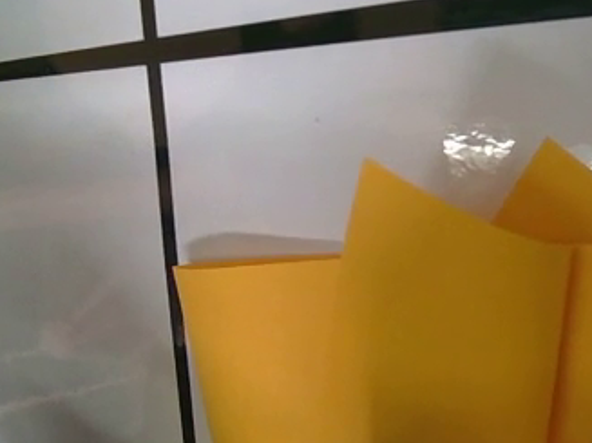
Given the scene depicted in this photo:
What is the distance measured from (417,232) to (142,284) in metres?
0.064

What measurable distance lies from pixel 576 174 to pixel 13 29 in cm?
12.2

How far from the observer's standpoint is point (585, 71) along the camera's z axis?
0.225 feet

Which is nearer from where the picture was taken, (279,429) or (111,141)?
(279,429)

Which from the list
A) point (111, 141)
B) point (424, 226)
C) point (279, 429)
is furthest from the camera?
point (111, 141)

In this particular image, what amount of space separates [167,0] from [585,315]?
79mm

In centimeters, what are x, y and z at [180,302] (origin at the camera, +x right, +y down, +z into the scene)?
(-1.9, 1.4, 12.0)

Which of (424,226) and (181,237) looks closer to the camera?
(424,226)

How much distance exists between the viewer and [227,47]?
10.6 cm

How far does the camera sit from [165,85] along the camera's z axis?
118 millimetres

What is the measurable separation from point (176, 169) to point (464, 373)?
0.060 m

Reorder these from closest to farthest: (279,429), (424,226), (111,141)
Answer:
(424,226)
(279,429)
(111,141)

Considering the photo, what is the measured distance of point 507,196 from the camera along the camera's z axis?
77 millimetres

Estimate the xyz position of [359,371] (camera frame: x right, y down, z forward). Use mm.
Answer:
(9, 20, 94)

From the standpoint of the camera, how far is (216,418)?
0.120m

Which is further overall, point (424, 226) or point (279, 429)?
point (279, 429)

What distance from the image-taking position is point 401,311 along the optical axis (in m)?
0.088

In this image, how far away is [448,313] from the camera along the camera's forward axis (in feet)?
0.271

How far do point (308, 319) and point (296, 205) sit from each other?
0.053 feet

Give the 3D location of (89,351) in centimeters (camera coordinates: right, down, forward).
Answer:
(-4.2, 2.7, 15.1)

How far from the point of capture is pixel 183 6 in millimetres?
111

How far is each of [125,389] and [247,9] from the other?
80mm

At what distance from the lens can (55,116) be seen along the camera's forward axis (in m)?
0.145
